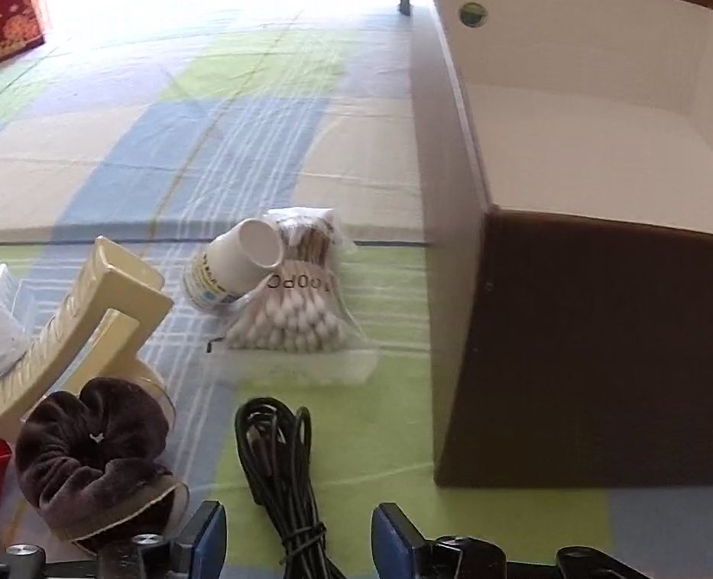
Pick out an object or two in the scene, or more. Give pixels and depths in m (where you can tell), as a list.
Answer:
- dark scrunchie (92, 453): 0.170 m
- white bottle (235, 266): 0.234 m
- coiled black cable (299, 538)

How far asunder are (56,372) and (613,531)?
21.1 centimetres

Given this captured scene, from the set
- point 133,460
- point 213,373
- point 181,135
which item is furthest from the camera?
point 181,135

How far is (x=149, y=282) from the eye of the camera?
19.2cm

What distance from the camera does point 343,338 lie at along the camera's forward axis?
0.239 meters

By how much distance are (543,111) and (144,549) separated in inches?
16.18

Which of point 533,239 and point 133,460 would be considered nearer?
point 533,239

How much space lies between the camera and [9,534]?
0.573ft

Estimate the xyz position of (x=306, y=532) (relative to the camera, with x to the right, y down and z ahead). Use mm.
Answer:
(-15, 76, 168)

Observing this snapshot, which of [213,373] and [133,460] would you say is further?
[213,373]

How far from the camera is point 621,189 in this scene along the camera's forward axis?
335 mm

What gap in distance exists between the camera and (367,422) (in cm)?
21.9

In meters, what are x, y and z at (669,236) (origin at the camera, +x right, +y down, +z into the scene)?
(0.068, -0.014, 0.112)

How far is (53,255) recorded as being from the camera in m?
0.302

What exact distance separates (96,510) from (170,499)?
0.082ft

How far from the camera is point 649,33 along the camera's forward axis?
0.383 metres

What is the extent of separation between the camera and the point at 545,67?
0.419 m

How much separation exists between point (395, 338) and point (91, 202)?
218 millimetres
